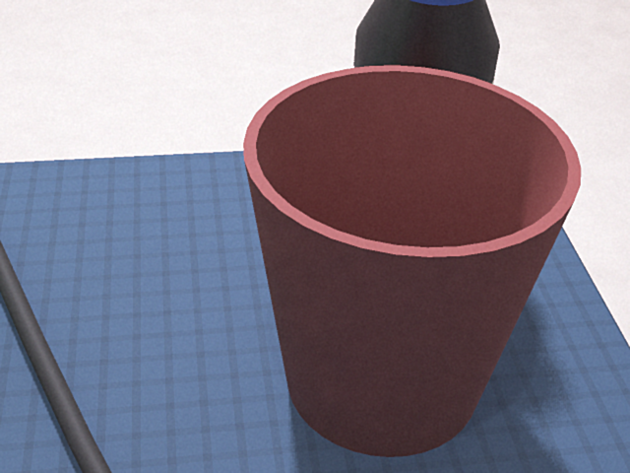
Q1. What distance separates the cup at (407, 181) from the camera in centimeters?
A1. 26.4 cm

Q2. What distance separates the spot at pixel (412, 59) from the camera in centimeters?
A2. 27.1 cm

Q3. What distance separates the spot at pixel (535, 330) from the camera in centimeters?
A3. 28.9 cm

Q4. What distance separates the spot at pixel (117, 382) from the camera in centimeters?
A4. 26.6 cm

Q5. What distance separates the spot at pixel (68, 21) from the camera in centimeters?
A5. 225.1 cm

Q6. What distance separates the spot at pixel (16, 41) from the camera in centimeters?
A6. 216.0 cm

